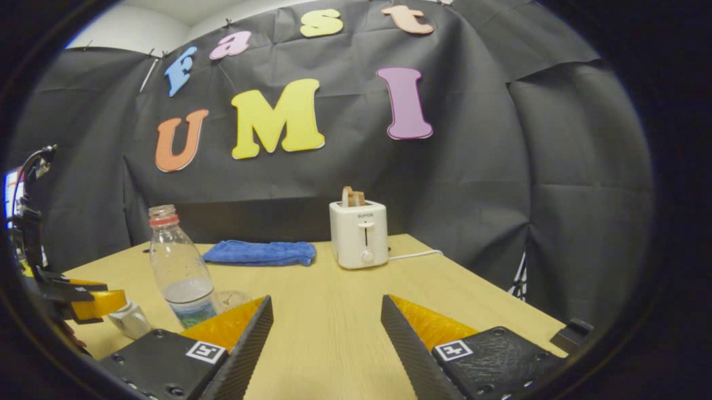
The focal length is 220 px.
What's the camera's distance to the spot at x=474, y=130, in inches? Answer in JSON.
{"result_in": 22.2}
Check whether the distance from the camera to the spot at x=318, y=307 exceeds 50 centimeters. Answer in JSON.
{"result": false}
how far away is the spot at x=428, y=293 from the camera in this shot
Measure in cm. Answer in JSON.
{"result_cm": 32.3}
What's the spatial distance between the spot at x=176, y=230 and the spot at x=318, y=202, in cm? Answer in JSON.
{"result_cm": 49.9}
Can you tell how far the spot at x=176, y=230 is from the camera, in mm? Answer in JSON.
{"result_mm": 136}
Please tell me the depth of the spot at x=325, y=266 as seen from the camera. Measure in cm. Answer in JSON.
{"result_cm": 47.2}
